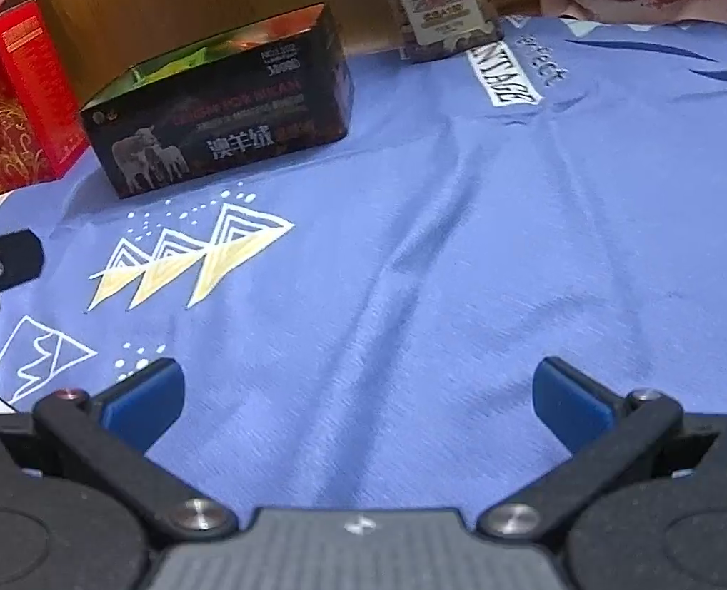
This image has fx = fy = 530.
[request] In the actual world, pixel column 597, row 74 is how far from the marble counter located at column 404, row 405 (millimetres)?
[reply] not visible
[request] Where in the image do you see a dark open box, and how far from the camera (in millimetres)?
[reply] column 221, row 126, 351mm
